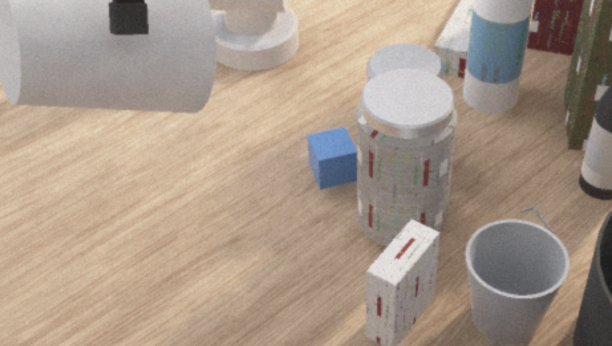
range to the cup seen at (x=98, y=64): 0.457 m
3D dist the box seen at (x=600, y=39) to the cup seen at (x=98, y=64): 0.496 m
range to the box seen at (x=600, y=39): 0.775 m
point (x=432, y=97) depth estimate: 0.706 m
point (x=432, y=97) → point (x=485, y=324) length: 0.192 m
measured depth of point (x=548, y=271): 0.697 m
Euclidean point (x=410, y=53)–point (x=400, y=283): 0.259 m
